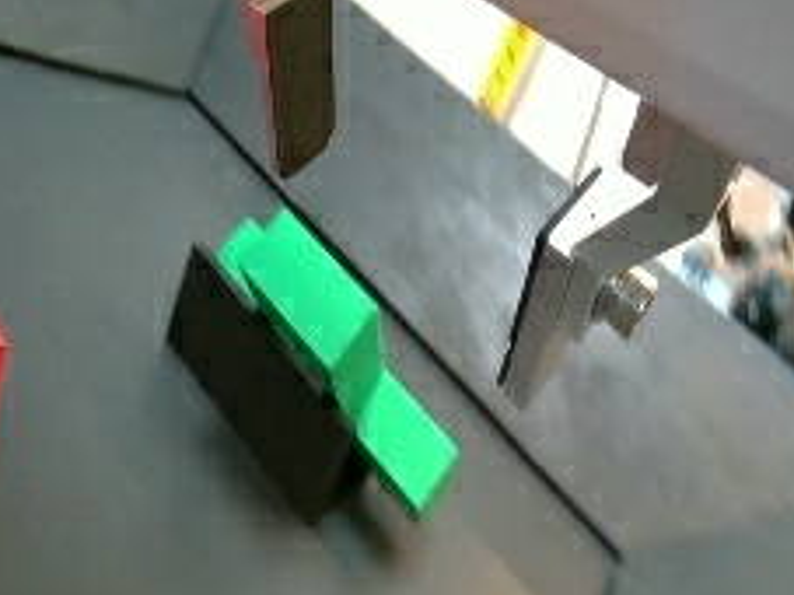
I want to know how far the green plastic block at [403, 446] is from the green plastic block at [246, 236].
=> about 13.3 cm
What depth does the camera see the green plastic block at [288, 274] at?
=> about 24.8 cm
